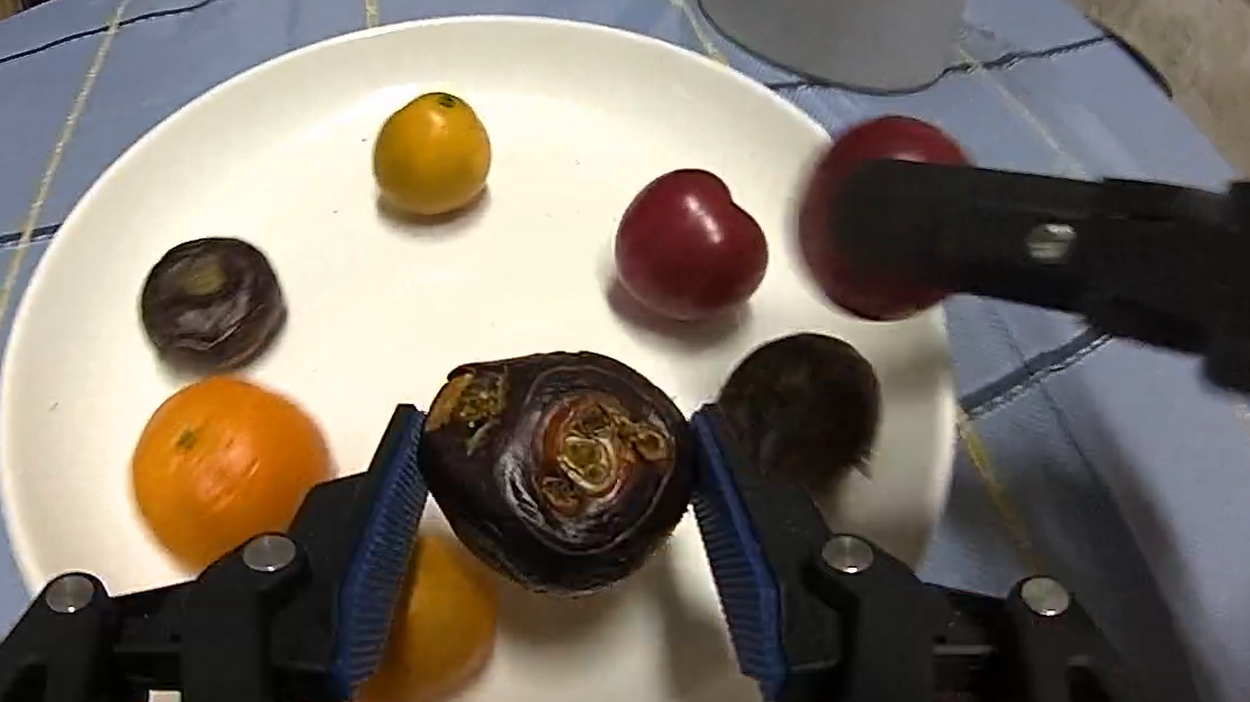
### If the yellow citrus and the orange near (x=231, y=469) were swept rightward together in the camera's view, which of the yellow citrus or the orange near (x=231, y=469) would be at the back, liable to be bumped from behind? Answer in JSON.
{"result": "the orange"}

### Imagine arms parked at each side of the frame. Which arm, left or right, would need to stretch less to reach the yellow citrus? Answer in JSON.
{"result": "left"}

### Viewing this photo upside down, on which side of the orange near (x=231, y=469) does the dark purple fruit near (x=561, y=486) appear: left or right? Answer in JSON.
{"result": "left"}

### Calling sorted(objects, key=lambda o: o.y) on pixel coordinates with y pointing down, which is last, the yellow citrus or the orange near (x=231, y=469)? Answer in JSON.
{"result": "the orange"}

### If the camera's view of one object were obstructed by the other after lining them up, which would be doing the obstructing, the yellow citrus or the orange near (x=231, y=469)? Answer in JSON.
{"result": "the orange"}

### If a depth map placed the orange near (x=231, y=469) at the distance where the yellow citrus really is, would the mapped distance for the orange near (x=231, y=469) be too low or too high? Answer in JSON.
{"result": "too high"}

